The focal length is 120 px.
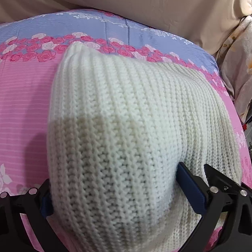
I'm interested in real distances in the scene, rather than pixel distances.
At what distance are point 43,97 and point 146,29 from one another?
421mm

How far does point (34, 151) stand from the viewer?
90 millimetres

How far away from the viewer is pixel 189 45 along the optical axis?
388mm

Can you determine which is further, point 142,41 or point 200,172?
point 142,41

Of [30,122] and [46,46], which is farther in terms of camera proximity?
[46,46]

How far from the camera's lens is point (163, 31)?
1.239 ft

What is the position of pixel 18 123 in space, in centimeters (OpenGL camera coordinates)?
(-11.0, 0.3, -9.1)

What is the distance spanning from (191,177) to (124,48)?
27.0 cm

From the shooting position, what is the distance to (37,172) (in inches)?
3.29

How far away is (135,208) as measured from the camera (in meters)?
0.064

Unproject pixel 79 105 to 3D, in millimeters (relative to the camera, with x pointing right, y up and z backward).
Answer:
(-31, 14, -78)

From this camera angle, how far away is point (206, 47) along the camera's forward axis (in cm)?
41.7

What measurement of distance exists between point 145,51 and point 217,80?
36.2 cm

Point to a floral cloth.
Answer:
(247, 67)

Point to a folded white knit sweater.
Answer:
(122, 128)

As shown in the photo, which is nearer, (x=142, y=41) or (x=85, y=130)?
(x=85, y=130)

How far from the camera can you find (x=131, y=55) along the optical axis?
230mm

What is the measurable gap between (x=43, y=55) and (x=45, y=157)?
0.158 m

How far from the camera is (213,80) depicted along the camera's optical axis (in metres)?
0.383
